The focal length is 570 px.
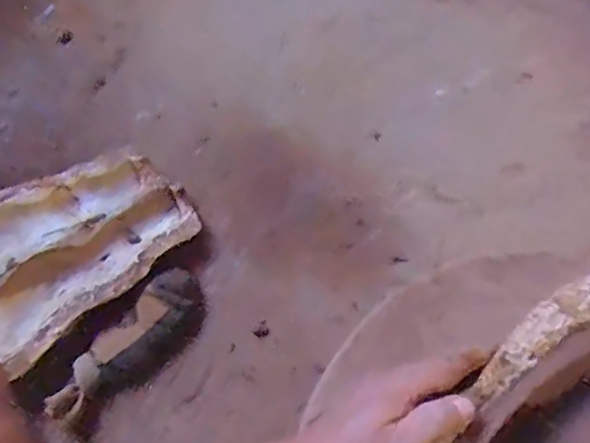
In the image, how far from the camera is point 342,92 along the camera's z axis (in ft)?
2.849

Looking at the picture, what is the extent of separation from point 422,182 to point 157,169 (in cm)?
37.0

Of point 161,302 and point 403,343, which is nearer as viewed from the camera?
point 403,343

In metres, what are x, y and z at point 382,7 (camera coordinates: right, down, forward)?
(0.138, -0.339, 0.909)

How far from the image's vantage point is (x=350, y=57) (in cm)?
88.2

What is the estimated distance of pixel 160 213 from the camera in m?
0.765

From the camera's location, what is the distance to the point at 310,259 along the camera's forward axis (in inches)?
30.30

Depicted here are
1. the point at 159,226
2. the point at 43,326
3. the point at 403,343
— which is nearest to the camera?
the point at 403,343

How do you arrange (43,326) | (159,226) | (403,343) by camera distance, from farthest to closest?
(159,226) → (43,326) → (403,343)

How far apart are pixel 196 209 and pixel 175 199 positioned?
0.106 ft

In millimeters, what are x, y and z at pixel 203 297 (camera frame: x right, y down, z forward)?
(-119, 98, 732)

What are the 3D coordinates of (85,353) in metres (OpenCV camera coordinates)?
(-0.256, 0.161, 0.681)

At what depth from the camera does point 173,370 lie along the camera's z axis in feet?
2.329

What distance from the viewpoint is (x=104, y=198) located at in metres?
0.753

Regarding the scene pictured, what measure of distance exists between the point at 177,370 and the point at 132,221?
0.204 m

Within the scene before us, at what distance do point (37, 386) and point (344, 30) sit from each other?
2.184 feet

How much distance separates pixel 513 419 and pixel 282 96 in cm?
59.4

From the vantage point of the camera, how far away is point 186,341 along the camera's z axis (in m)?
0.720

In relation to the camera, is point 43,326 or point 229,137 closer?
point 43,326

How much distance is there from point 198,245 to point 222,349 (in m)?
0.139

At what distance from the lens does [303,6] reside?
0.899 meters

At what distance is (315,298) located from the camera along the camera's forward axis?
2.439ft
